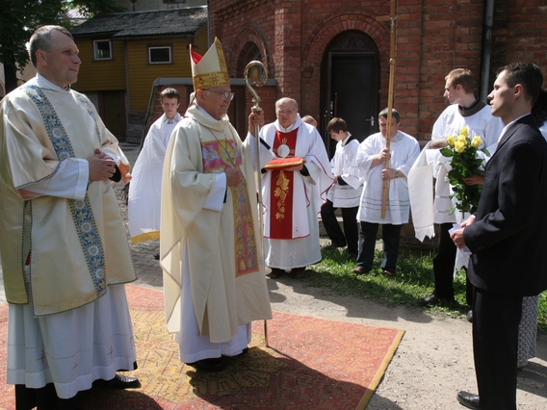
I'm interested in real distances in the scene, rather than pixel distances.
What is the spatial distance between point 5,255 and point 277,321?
8.02 feet

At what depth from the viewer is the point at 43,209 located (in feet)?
10.2

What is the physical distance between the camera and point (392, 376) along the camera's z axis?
3807 millimetres

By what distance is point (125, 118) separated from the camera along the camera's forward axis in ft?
98.1

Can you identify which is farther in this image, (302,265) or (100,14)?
(100,14)

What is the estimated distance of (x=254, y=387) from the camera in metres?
3.63

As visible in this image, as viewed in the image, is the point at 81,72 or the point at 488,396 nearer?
the point at 488,396

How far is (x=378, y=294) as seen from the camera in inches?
221

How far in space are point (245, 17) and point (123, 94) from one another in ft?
66.7

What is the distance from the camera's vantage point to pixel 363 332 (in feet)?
14.9

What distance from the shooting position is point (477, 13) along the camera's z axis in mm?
7095

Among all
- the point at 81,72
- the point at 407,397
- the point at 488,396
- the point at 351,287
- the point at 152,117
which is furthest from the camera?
the point at 81,72

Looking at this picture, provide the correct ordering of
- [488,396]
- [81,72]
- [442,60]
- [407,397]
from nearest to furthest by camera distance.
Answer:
[488,396] < [407,397] < [442,60] < [81,72]

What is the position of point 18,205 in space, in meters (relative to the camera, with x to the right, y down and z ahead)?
(-1.50, 0.00, 3.13)

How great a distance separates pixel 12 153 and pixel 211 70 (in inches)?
55.3

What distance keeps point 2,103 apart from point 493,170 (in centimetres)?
280

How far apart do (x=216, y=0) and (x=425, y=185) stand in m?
8.78

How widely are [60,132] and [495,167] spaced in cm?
250

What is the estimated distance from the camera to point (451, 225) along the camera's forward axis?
4.99 metres

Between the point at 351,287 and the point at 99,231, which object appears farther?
the point at 351,287

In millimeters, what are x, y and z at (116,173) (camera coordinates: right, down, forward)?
(-1051, -209, 3543)

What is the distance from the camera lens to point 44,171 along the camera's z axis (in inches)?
118

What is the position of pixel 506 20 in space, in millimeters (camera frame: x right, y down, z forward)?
(3212, -2547, 7309)
